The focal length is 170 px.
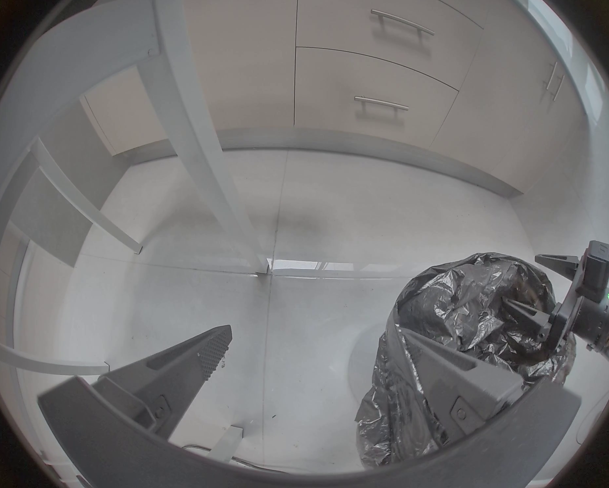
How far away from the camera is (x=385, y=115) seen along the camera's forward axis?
386mm

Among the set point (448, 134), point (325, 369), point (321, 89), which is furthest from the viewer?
point (448, 134)

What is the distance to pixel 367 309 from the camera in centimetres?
32.1

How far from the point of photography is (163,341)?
26.3cm

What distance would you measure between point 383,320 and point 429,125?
0.57 metres

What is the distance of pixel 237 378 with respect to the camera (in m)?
0.25

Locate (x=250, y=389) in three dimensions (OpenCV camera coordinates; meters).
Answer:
(-0.100, 0.263, 0.240)

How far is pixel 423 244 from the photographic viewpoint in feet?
1.32

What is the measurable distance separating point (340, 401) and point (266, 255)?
0.33 meters

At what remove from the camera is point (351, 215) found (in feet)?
1.43

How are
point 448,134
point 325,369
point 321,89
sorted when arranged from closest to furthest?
point 325,369, point 321,89, point 448,134

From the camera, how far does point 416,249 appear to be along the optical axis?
0.40 metres

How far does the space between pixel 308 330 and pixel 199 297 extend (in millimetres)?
236

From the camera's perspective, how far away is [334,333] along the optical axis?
11.72 inches

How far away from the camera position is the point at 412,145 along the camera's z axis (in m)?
0.49

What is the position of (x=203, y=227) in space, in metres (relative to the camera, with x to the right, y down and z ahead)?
(-0.260, -0.042, 0.399)

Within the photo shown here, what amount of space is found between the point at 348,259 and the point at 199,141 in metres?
0.34

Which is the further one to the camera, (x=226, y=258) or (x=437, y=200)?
(x=437, y=200)

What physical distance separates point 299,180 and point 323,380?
49.8 centimetres

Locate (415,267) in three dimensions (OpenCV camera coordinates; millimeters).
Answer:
(274, 57, 371)

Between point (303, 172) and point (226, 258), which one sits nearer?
point (226, 258)

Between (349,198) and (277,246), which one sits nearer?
(277,246)

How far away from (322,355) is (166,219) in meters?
0.53
